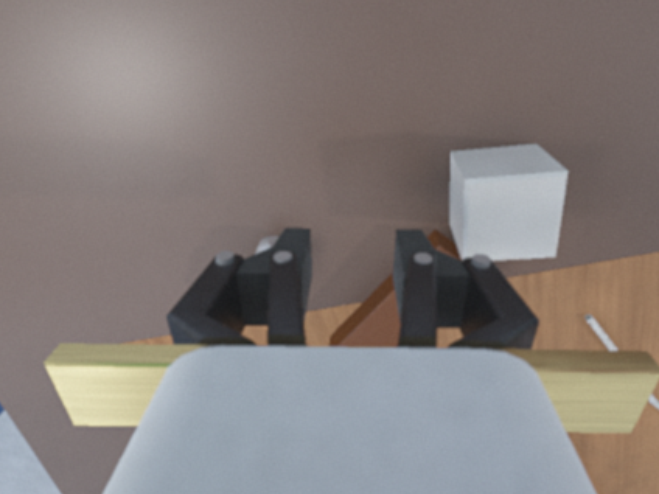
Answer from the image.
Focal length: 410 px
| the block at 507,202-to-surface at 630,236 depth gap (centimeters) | 3.6 |
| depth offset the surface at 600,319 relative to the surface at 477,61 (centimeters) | 5.1 |
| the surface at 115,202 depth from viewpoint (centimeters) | 19.0 |
